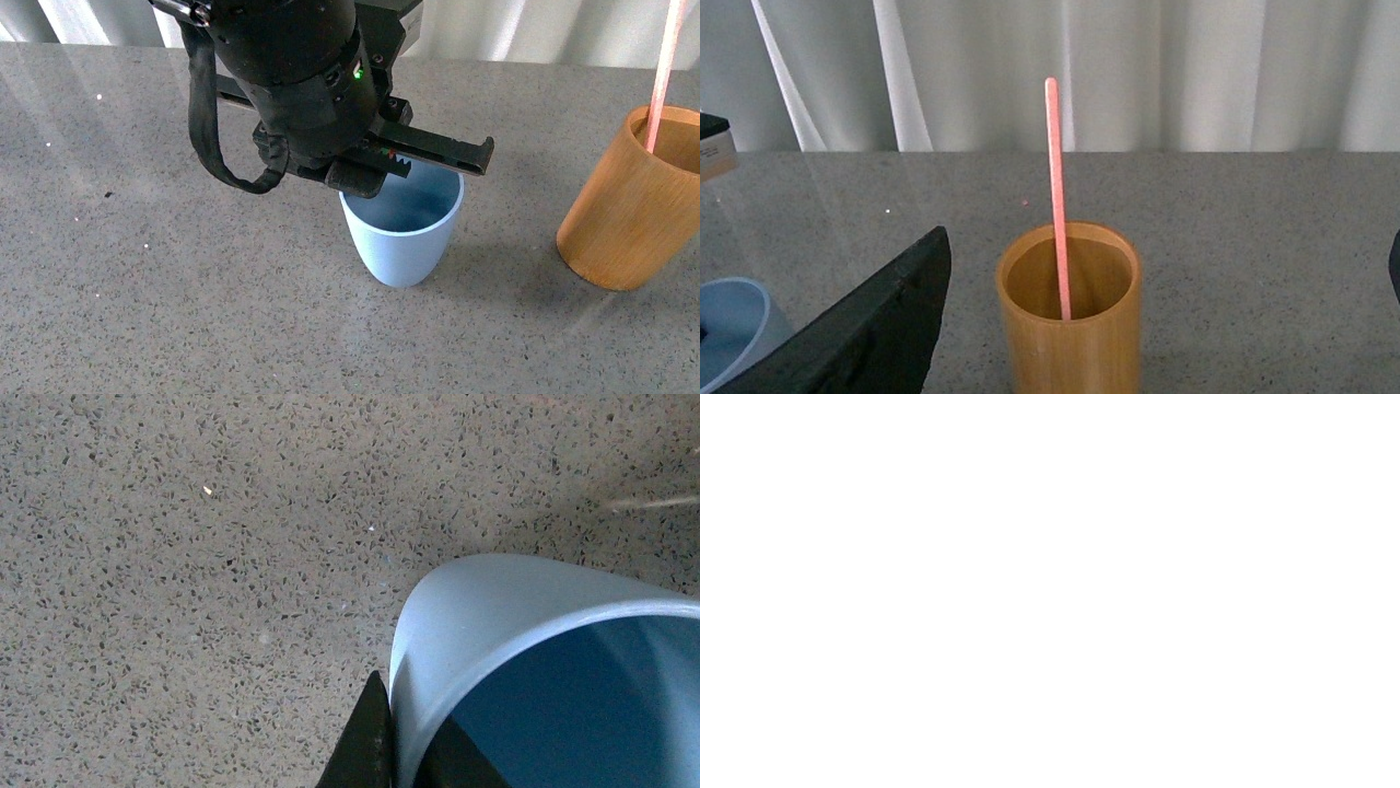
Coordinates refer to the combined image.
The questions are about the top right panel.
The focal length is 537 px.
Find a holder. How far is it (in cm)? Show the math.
Pixel: (1071, 357)
Edge pixels: (1005, 329), (1138, 329)
Size in pixels = 1138 - 1005 = 133 px
Real size ≈ 7.3 cm
Distance = focal length × real size / size in pixels = 537 × 7.3 / 133 = 29.5 cm
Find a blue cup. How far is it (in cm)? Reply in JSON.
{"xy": [727, 323], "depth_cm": 31.2}
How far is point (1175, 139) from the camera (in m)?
0.66
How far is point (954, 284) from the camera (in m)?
0.47
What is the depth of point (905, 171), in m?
0.61
